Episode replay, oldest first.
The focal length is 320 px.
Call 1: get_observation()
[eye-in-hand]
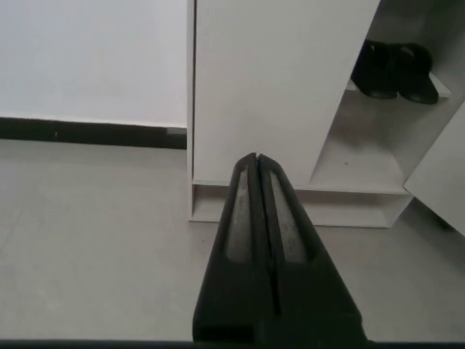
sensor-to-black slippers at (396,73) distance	58.6 cm.
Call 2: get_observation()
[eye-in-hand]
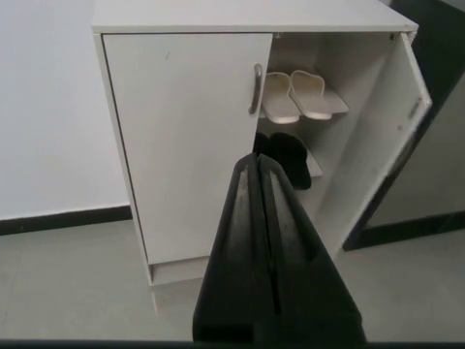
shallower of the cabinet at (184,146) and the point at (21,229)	The cabinet at (184,146).
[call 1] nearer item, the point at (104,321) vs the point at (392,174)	The point at (104,321).
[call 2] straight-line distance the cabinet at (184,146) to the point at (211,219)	23.9 cm.
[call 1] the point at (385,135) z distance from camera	78.8 cm.
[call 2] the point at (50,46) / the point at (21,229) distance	61.8 cm.
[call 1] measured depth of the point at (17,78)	74.1 cm.
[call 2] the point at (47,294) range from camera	87.8 cm.
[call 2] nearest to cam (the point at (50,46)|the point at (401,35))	The point at (401,35).
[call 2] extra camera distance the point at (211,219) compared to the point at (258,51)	26.8 cm.
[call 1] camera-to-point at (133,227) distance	70.6 cm.
